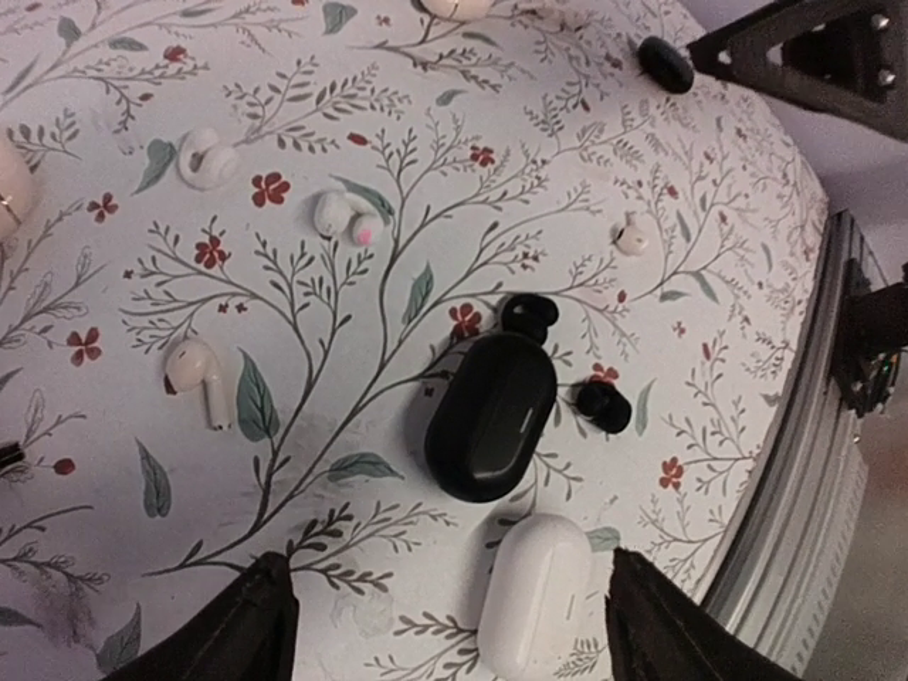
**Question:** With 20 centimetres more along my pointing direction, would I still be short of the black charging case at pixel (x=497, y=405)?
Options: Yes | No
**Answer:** No

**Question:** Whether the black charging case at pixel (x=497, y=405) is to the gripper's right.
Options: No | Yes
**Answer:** Yes

